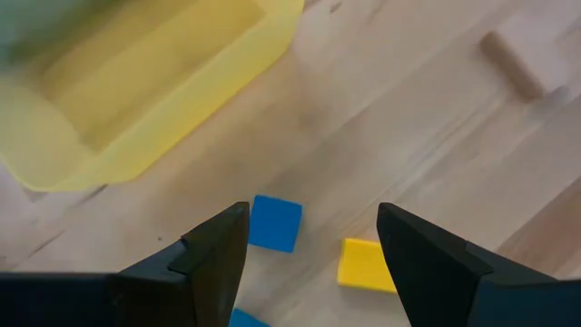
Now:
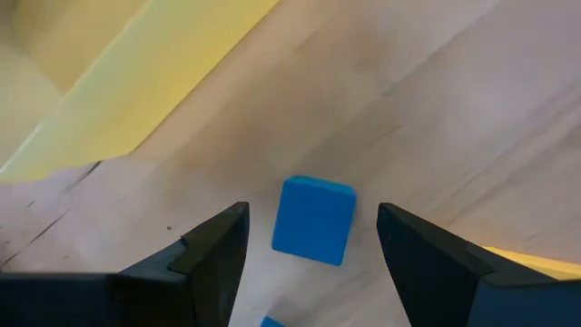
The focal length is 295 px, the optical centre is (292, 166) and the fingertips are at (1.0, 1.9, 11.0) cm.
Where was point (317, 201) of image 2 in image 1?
[275, 210]
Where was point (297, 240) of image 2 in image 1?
[261, 238]
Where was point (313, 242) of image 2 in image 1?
[273, 239]
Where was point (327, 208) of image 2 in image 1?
[282, 215]
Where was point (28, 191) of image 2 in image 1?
[33, 211]
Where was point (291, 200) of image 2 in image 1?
[259, 210]
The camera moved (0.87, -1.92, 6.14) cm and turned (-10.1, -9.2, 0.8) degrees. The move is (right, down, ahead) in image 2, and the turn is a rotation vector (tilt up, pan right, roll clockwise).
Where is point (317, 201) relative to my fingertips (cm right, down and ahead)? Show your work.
In image 1: (275, 210)
Lens distortion: small
Without the rotation = (275, 210) rotated by (10.1, 9.2, -0.8) degrees = (323, 158)
Disparity in y = 158 − 201 = -43 px
Pixels from centre = 158 − 166 = -8 px
Depth = (focal length × move down − pixels from centre × move ahead) ÷ disparity = (295 × (-1.92) − (-8) × 6.14) ÷ (-43) = (-566.4 − (-49.12)) ÷ (-43) = -517.28 ÷ (-43) = 12.0 cm
Right of the camera = (x − centre x) × depth ÷ focal length = (317 − 292) × 12.0 ÷ 295 = 1.0 cm
Down from the camera = (y − centre y) × depth ÷ focal length = (201 − 166) × 12.0 ÷ 295 = 1.4 cm
Offset = (right, down, depth) − fingertips = (1.0, 1.4, 12.0) − (1.0, 1.9, 11.0) = (0.0, -0.5, 1.0) cm
Between the fingers? maybe
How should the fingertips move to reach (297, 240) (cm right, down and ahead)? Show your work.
In image 1: (261, 238)
Lens distortion: small
Without the rotation = (261, 238) rotated by (10.1, 9.2, -0.8) degrees = (309, 184)
Disparity in y = 184 − 240 = -56 px
Pixels from centre = 184 − 166 = 18 px
Depth = (focal length × move down − pixels from centre × move ahead) ÷ disparity = (295 × (-1.92) − 18 × 6.14) ÷ (-56) = (-566.4 − 110.52) ÷ (-56) = -676.92 ÷ (-56) = 12.1 cm
Right of the camera = (x − centre x) × depth ÷ focal length = (297 − 292) × 12.1 ÷ 295 = 0.2 cm
Down from the camera = (y − centre y) × depth ÷ focal length = (240 − 166) × 12.1 ÷ 295 = 3.0 cm
Offset = (right, down, depth) − fingertips = (0.2, 3.0, 12.1) − (1.0, 1.9, 11.0) = (-0.8, 1.1, 1.1) cm
Between the fingers? maybe
